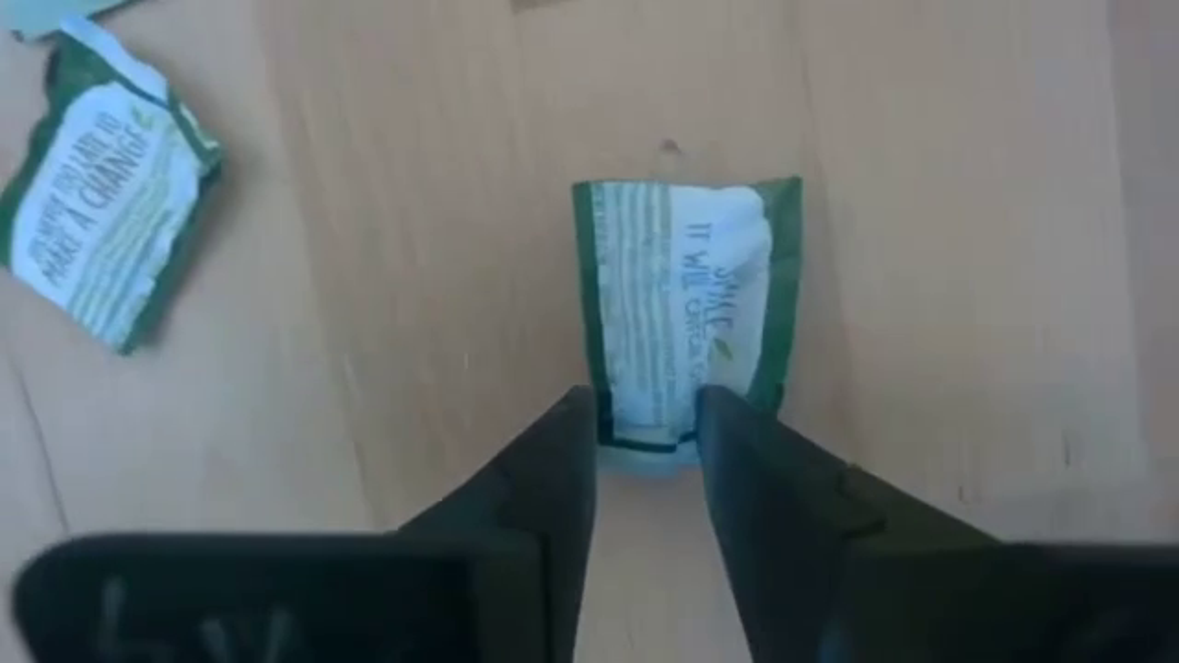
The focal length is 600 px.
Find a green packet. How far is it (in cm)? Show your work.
Location: (100, 201)
Endpoints: (59, 304), (152, 68)
Size in the image = √((152 − 59)² + (304 − 68)²) = 254 px
True size ≈ 4.9 cm
Distance from the camera = focal length × true size ÷ size in the image = 600 × 4.9 ÷ 254 = 11.6 cm
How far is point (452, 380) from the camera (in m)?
0.110
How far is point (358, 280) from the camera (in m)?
0.109
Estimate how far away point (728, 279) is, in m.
0.092
